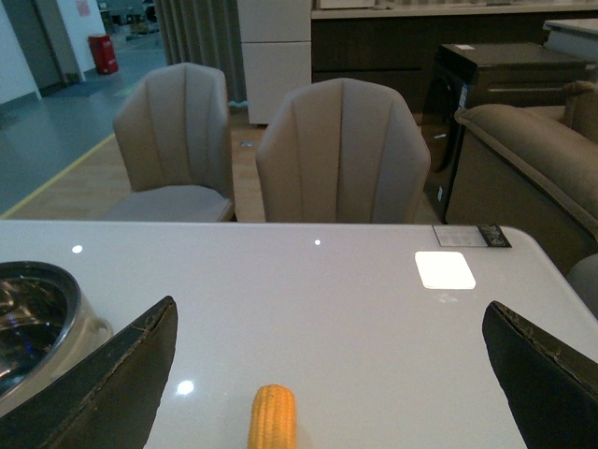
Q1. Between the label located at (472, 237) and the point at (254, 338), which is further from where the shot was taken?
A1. label located at (472, 237)

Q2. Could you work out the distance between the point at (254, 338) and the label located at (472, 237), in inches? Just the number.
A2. 19.0

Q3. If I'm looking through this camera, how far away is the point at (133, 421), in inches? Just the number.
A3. 3.1

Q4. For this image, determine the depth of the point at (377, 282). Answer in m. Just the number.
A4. 0.643

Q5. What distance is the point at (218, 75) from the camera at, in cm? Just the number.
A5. 121.1

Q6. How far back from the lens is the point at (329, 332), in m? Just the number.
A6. 0.548

